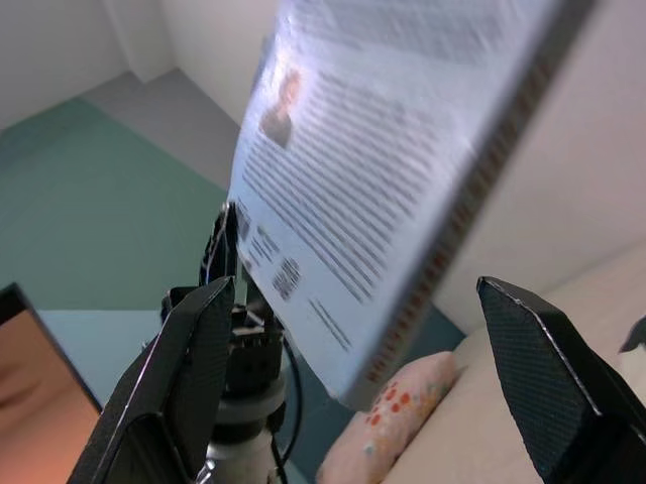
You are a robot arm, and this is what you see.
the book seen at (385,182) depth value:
13.2 centimetres
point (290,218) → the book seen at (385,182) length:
6.0 centimetres
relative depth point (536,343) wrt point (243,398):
-14.5 centimetres
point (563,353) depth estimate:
7.4 centimetres
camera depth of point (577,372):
7.0 centimetres
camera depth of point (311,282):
16.1 centimetres
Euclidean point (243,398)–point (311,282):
10.6 centimetres
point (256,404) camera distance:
22.8 centimetres
